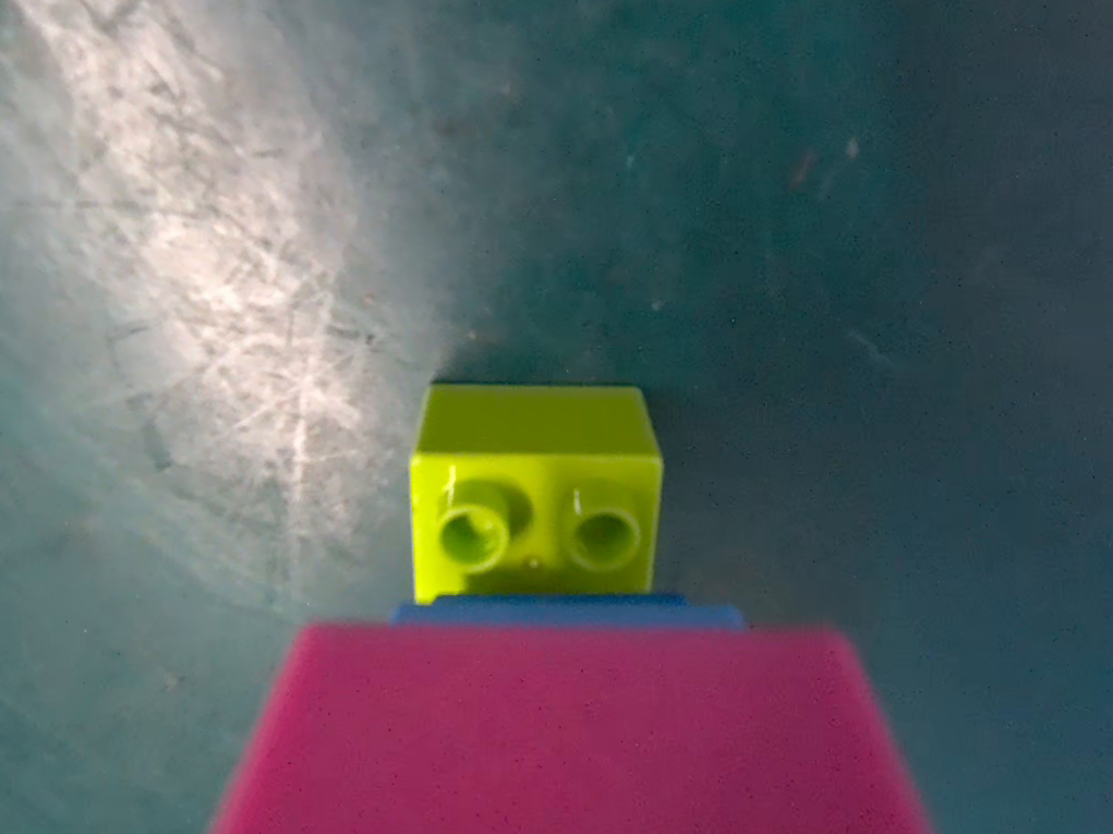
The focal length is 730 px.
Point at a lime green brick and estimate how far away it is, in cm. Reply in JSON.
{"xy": [534, 476], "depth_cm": 8.9}
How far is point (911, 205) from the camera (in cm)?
10.1
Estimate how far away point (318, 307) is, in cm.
10.2
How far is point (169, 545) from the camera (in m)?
0.12
